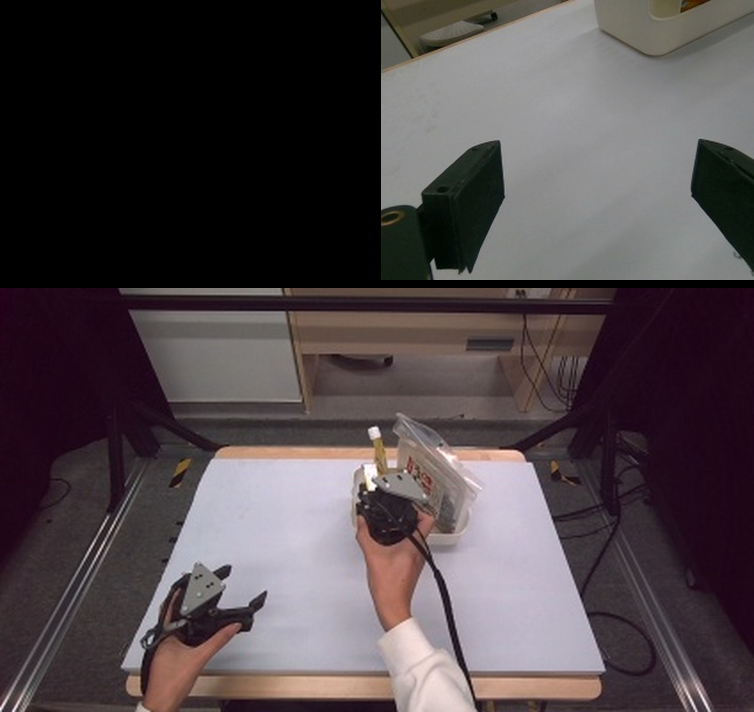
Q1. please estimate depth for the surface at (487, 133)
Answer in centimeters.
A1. 25.6

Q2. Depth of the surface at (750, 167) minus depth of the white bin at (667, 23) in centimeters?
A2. -18.8

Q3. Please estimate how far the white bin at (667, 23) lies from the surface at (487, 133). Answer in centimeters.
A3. 21.8

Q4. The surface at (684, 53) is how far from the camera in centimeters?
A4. 29.9

